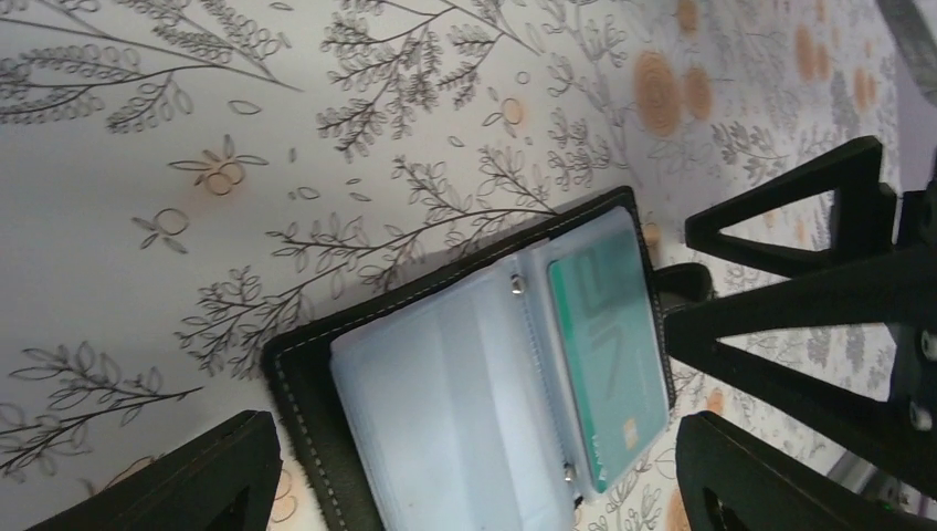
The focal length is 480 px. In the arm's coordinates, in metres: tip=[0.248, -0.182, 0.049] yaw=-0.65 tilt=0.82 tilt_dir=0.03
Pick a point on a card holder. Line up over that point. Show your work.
Card holder: pixel (301, 354)
Going straight down, the gripper lands at: (394, 405)
Gap right in the image ≈ -0.021 m
Gap up in the image ≈ 0.014 m
Image right, in the arm's axes = (cos(yaw), sin(yaw)) = (cos(-0.65), sin(-0.65)) = (0.796, -0.605)
Image up, in the arm's axes = (-sin(yaw), cos(yaw)) = (0.605, 0.796)
Move = gap right × image right + gap up × image up = -0.021 × (0.796, -0.605) + 0.014 × (0.605, 0.796) = (-0.008, 0.024) m
New position = tip + move = (0.248, -0.182) + (-0.008, 0.024) = (0.240, -0.158) m
Distance to move = √((-0.008)² + 0.024²) = 0.025 m
Already lined up (within 0.02 m)? 0.025 ≥ 0.02, so no
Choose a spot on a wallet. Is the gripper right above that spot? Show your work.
Wallet: pixel (473, 395)
Going straight down, the gripper lands at: (394, 405)
Gap right in the image ≈ 0.027 m
Gap up in the image ≈ -0.002 m
Image right, in the arm's axes = (cos(yaw), sin(yaw)) = (cos(-0.65), sin(-0.65)) = (0.796, -0.605)
Image up, in the arm's axes = (-sin(yaw), cos(yaw)) = (0.605, 0.796)
Move = gap right × image right + gap up × image up = 0.027 × (0.796, -0.605) + (-0.002) × (0.605, 0.796) = (0.020, -0.018) m
New position = tip + move = (0.248, -0.182) + (0.020, -0.018) = (0.268, -0.200) m
Distance to move = √(0.020² + (-0.018)²) = 0.027 m
Lined up (within 0.02 m)? 0.027 ≥ 0.02, so no
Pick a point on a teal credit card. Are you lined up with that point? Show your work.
Teal credit card: pixel (597, 277)
Going straight down, the gripper lands at: (394, 405)
Gap right in the image ≈ 0.083 m
Gap up in the image ≈ 0.033 m
Image right, in the arm's axes = (cos(yaw), sin(yaw)) = (cos(-0.65), sin(-0.65)) = (0.796, -0.605)
Image up, in the arm's axes = (-sin(yaw), cos(yaw)) = (0.605, 0.796)
Move = gap right × image right + gap up × image up = 0.083 × (0.796, -0.605) + 0.033 × (0.605, 0.796) = (0.086, -0.024) m
New position = tip + move = (0.248, -0.182) + (0.086, -0.024) = (0.334, -0.206) m
Distance to move = √(0.086² + (-0.024)²) = 0.089 m
Lined up (within 0.02 m)? 0.089 ≥ 0.02, so no
